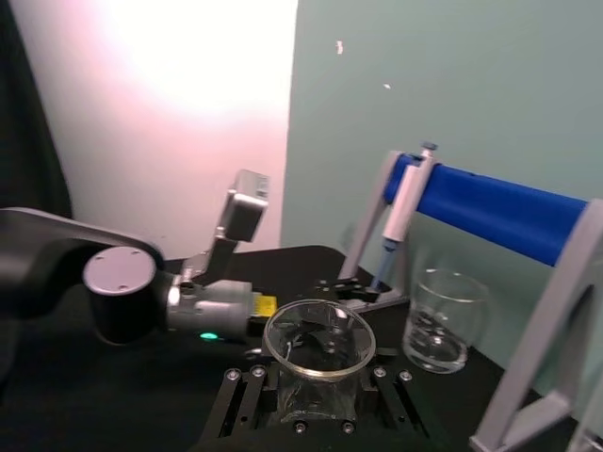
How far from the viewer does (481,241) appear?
1.803ft

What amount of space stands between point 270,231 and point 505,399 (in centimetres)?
86.3

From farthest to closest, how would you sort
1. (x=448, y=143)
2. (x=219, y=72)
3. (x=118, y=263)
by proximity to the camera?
(x=219, y=72), (x=448, y=143), (x=118, y=263)

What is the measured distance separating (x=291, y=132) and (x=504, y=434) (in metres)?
0.862

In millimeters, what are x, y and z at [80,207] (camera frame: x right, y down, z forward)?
(-544, -46, 917)

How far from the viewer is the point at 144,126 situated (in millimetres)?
915

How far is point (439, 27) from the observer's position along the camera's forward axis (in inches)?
23.10

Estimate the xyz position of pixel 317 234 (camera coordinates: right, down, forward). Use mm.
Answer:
(49, 21, 973)

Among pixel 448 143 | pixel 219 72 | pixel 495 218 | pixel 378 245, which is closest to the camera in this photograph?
pixel 495 218

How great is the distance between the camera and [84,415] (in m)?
0.385

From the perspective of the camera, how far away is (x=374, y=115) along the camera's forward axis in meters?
0.743

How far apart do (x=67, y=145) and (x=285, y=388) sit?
92.9 cm

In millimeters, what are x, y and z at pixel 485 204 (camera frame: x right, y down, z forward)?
(216, -25, 428)

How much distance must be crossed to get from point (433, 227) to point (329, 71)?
46.5cm

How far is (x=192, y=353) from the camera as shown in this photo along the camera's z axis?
1.611 ft

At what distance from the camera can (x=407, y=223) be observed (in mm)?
504

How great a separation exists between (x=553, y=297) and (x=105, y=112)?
0.936 m

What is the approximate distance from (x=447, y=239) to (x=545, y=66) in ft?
0.904

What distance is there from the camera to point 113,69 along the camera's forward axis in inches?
33.30

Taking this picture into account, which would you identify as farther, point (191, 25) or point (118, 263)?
point (191, 25)

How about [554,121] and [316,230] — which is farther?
[316,230]

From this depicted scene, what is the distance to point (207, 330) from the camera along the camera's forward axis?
0.349 m

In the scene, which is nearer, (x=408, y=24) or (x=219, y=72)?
(x=408, y=24)
